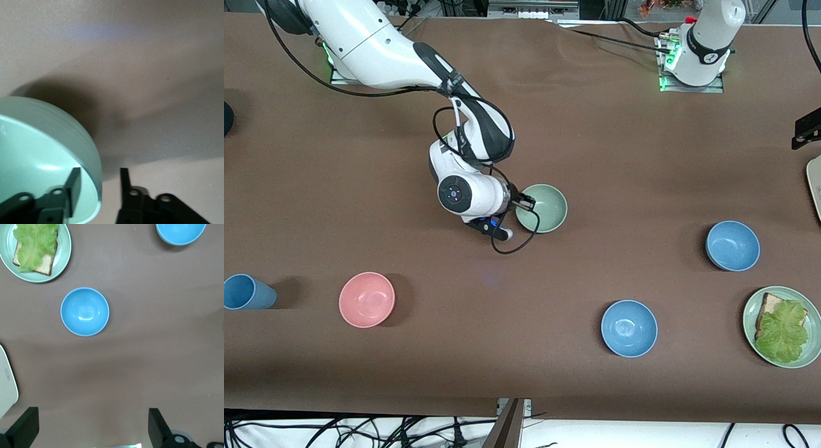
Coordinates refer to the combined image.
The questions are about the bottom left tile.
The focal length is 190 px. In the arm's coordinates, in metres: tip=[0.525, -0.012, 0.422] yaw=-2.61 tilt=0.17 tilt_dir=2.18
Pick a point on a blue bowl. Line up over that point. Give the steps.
Blue bowl: at (85, 312)
Going straight down, the gripper lands at: (100, 329)
Error right in the picture: about -0.047 m
Error up in the picture: about 0.047 m
Picture right, in the arm's axes = (cos(yaw), sin(yaw)) = (cos(-2.61), sin(-2.61)) = (-0.862, -0.507)
Picture up, in the arm's axes = (-sin(yaw), cos(yaw)) = (0.507, -0.862)
Move = error right * picture right + error up * picture up = -0.047 * (-0.862, -0.507) + 0.047 * (0.507, -0.862) = (0.064, -0.017) m
New position = tip + move = (0.525, -0.012) + (0.064, -0.017) = (0.589, -0.029) m
Length of the move = sqrt(0.064^2 + (-0.017)^2) = 0.066 m
Lined up to begin with (within 0.02 m)? 0.066 >= 0.02, so no
